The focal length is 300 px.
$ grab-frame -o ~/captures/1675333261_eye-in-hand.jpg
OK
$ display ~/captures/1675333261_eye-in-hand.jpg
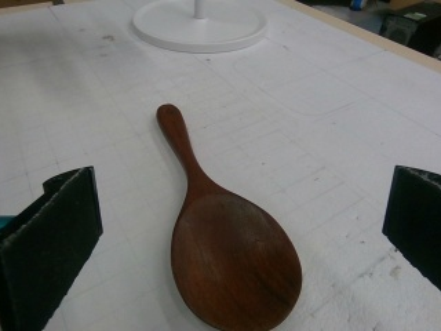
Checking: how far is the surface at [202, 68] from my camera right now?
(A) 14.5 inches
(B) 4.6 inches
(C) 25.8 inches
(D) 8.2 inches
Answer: (A) 14.5 inches
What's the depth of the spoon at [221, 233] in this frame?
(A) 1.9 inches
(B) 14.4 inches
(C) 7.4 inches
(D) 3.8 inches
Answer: (C) 7.4 inches
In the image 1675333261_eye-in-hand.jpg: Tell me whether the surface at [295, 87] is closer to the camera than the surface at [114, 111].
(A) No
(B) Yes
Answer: (A) No
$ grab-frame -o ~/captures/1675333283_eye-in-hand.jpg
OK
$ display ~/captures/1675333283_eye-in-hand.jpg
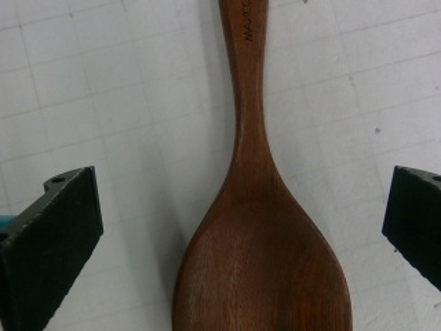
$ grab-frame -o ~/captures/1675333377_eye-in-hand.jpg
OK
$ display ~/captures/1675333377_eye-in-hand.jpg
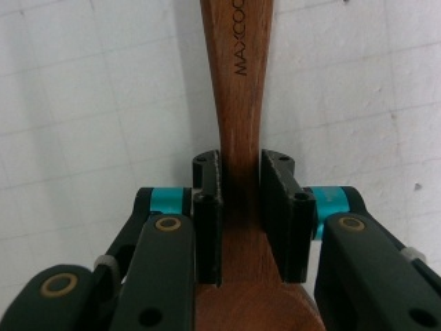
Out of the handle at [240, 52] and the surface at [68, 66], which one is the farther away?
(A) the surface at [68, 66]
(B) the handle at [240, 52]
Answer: (A) the surface at [68, 66]
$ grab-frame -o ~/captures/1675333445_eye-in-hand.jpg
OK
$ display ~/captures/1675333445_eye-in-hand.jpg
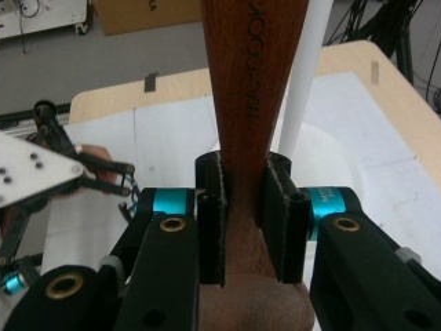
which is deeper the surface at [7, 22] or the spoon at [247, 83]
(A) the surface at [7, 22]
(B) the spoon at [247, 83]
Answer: (A) the surface at [7, 22]
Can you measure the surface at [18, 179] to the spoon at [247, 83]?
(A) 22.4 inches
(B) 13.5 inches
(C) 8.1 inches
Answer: (C) 8.1 inches
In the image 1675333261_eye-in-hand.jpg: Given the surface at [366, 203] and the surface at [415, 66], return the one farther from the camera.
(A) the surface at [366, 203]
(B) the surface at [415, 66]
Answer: (B) the surface at [415, 66]
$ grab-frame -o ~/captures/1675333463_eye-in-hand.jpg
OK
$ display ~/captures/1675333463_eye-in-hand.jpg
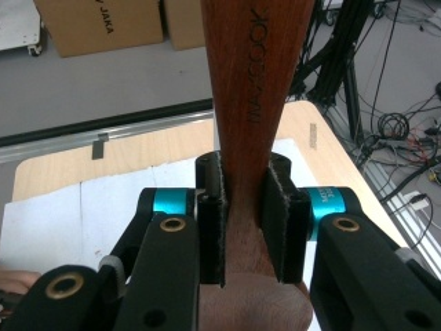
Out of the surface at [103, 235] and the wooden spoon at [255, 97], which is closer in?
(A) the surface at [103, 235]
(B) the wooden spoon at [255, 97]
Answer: (B) the wooden spoon at [255, 97]
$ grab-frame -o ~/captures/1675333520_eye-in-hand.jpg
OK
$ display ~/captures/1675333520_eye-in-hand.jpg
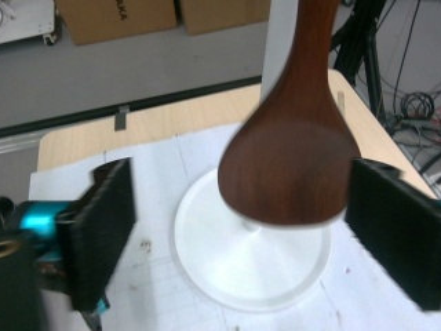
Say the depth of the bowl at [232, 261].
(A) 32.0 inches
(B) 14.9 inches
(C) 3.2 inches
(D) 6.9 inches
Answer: (B) 14.9 inches
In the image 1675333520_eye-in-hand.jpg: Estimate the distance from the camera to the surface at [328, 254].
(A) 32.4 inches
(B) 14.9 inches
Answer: (B) 14.9 inches
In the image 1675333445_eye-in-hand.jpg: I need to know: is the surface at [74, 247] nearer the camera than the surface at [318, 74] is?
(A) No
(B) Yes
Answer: (B) Yes
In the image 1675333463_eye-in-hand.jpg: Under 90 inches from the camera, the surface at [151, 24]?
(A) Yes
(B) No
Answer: (A) Yes
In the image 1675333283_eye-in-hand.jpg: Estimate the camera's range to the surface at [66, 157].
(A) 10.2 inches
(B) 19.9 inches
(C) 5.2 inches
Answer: (C) 5.2 inches
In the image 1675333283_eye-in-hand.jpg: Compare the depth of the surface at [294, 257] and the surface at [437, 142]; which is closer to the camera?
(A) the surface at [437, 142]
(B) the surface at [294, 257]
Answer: (B) the surface at [294, 257]
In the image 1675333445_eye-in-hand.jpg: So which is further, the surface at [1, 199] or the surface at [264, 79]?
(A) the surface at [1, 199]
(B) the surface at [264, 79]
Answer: (A) the surface at [1, 199]
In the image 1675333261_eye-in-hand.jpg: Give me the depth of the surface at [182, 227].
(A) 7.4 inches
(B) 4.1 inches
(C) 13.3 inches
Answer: (A) 7.4 inches
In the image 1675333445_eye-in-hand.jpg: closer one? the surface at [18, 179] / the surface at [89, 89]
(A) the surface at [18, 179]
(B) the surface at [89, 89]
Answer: (A) the surface at [18, 179]
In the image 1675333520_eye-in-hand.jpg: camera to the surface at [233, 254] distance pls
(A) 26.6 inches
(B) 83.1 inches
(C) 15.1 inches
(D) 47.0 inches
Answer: (C) 15.1 inches
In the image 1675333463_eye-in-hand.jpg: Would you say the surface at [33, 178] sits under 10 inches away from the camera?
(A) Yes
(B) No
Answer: (B) No
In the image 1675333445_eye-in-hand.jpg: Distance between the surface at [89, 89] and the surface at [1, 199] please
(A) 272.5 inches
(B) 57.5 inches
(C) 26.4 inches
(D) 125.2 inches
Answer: (B) 57.5 inches
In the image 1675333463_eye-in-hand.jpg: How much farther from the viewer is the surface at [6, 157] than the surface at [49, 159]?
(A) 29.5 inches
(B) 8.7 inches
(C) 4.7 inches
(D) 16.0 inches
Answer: (A) 29.5 inches
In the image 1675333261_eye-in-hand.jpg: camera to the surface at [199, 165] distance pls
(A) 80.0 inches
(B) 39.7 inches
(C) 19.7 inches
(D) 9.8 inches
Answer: (D) 9.8 inches
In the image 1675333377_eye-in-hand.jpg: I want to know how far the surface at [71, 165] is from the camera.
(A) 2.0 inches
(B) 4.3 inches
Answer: (B) 4.3 inches
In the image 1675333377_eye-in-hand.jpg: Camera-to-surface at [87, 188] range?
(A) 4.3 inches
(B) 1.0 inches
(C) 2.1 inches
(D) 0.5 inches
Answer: (A) 4.3 inches
